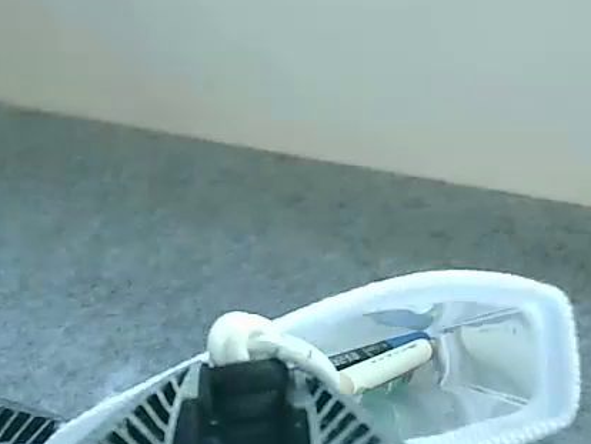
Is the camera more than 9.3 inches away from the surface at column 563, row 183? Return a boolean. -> True
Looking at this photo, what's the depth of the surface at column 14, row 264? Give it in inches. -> Around 16.9 inches.
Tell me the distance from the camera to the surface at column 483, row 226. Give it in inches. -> 17.2 inches.
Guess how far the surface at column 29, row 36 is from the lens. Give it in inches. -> 23.0 inches from the camera.
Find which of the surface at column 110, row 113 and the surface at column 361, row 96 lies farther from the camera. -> The more distant is the surface at column 110, row 113.
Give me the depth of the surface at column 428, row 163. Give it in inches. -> The surface at column 428, row 163 sits about 19.2 inches away.
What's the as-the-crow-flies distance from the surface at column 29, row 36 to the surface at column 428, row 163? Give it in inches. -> I'd say 14.6 inches.
